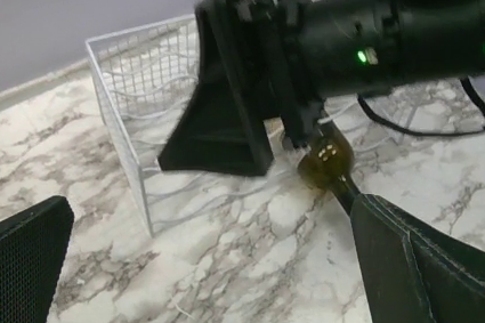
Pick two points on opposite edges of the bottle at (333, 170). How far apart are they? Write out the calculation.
True size ≈ 6.2 cm
Edge pixels: (320, 189), (351, 148)
Size in pixels = sqrt((351 - 320)^2 + (189 - 148)^2) = 51 px
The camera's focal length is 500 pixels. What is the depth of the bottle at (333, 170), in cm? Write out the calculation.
Depth = focal length * true size / size in pixels = 500 * 6.2 / 51 = 60.8 cm
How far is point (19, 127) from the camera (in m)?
0.691
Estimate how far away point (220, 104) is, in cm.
27.6
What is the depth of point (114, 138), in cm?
65.9
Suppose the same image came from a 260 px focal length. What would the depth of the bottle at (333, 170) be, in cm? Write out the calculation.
Depth = focal length * true size / size in pixels = 260 * 6.2 / 51 = 31.6 cm
